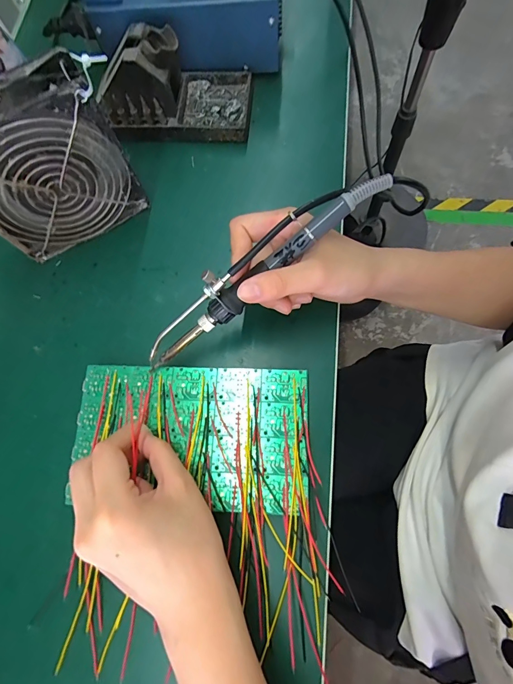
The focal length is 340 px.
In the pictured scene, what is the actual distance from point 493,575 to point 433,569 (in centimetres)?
12.7

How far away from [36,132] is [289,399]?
0.251 metres

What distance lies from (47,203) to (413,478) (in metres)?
0.416

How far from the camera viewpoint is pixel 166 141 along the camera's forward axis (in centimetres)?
35.0

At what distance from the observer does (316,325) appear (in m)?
0.290

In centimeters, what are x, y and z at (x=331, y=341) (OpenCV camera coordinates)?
(6.2, 0.0, 28.6)

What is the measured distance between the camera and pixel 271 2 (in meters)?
0.304

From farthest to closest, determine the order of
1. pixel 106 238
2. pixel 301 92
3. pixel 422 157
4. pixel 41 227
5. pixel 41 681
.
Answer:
1. pixel 422 157
2. pixel 301 92
3. pixel 106 238
4. pixel 41 227
5. pixel 41 681

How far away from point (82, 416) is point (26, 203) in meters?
0.170

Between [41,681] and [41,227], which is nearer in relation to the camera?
[41,681]

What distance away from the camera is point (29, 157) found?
24.0 centimetres

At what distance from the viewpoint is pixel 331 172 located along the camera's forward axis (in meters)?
0.333

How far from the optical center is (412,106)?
2.448ft

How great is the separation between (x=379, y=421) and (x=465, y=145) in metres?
1.341

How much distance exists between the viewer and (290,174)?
34.1 centimetres

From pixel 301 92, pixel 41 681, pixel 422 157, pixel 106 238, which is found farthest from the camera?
pixel 422 157

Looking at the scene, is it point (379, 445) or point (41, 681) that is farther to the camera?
point (379, 445)

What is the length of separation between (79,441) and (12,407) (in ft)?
0.256

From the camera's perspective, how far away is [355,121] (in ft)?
4.162

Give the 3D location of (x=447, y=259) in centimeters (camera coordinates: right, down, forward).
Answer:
(16.0, -6.9, 28.9)

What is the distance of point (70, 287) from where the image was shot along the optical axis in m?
0.314

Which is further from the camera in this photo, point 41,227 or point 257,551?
point 41,227

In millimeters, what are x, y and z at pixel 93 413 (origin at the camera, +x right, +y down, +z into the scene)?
(-126, 55, 265)
